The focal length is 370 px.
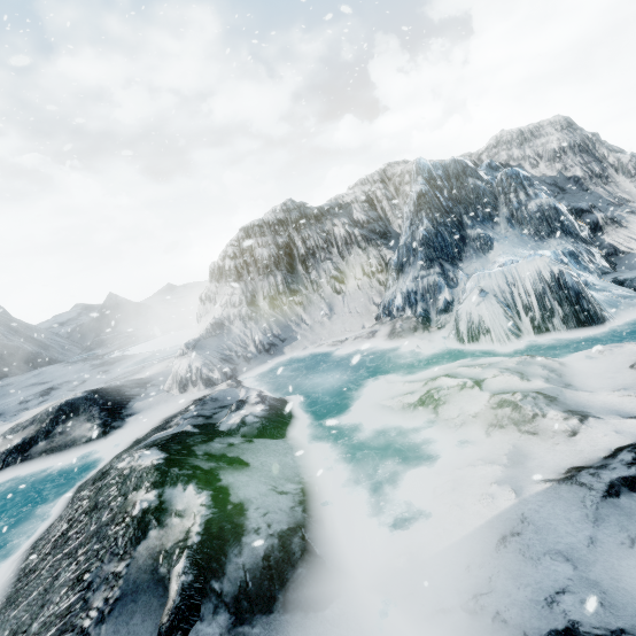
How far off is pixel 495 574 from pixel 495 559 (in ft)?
0.48

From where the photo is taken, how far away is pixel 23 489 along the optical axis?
306 inches

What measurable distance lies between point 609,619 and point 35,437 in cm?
1149

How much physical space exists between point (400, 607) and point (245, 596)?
1390 mm

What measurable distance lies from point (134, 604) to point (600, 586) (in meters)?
3.89

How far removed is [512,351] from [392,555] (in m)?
5.39

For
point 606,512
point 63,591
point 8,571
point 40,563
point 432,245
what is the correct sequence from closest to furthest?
point 606,512, point 63,591, point 40,563, point 8,571, point 432,245

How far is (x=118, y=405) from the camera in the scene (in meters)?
10.3

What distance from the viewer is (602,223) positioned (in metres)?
11.9

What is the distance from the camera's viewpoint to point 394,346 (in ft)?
32.1

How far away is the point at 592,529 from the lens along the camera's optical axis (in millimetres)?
3106

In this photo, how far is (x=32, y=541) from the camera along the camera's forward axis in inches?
216

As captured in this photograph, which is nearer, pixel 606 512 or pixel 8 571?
pixel 606 512

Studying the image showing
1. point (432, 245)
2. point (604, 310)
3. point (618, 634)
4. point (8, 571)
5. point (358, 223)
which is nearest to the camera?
point (618, 634)

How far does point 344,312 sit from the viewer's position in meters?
13.2

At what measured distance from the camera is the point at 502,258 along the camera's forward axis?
34.2ft

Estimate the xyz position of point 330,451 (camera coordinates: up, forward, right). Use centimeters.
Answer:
(-213, 583, 20)

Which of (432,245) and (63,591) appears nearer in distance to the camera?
(63,591)

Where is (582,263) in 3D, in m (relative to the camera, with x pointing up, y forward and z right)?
(1.50, 10.01, 7.30)

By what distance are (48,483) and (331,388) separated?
627cm

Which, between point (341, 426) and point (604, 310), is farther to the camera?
point (604, 310)

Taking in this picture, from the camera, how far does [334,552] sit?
3818mm

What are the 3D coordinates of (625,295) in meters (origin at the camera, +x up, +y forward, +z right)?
(0.51, 8.27, 7.01)
